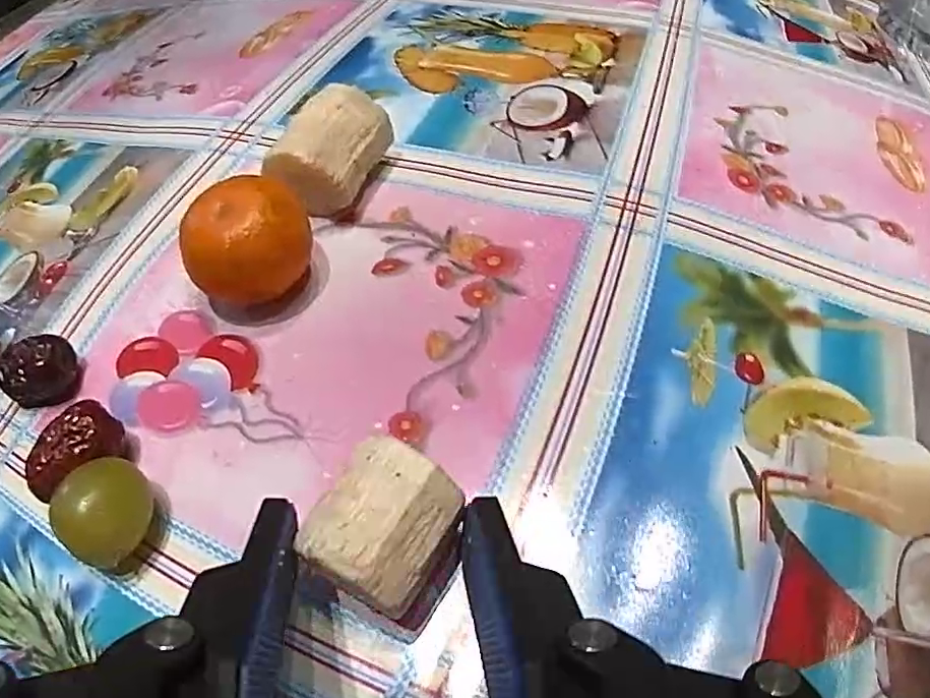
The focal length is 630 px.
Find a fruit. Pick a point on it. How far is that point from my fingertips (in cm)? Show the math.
Where the fingertips would meet: pixel (380, 533), depth ≈ 12.9 cm
Fruit: pixel (243, 234), depth ≈ 15.5 cm
Forward = object depth - fingertip depth = 15.5 - 12.9 = 2.6 cm
Right of the fingertips ≈ -3.5 cm
Down from the fingertips ≈ -6.9 cm
Total distance = √(forward² + right² + down²) = √(2.6² + (-3.5)² + (-6.9)²) = 8.2 cm
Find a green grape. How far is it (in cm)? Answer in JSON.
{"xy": [103, 506], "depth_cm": 12.4}
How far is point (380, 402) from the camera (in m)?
0.150
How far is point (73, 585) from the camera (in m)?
0.134
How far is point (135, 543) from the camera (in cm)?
12.9
